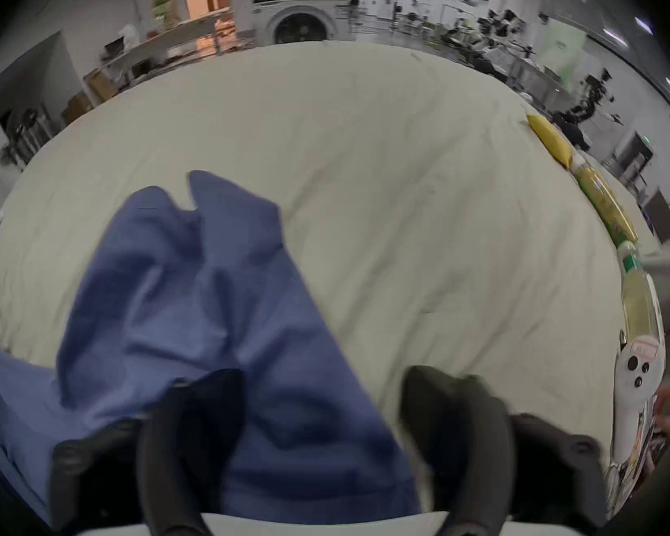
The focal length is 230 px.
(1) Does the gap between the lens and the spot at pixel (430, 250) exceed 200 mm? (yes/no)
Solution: no
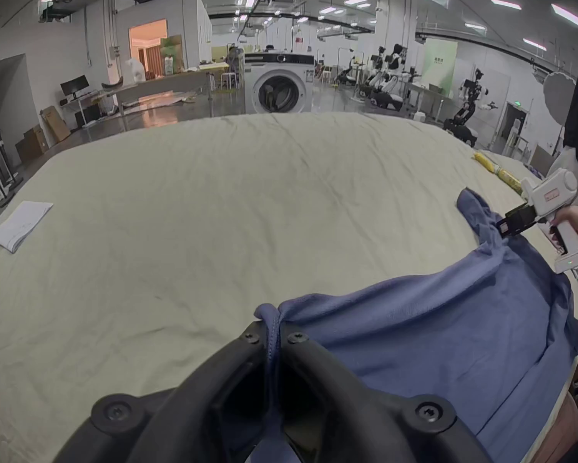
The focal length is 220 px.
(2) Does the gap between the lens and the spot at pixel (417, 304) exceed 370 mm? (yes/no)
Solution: no
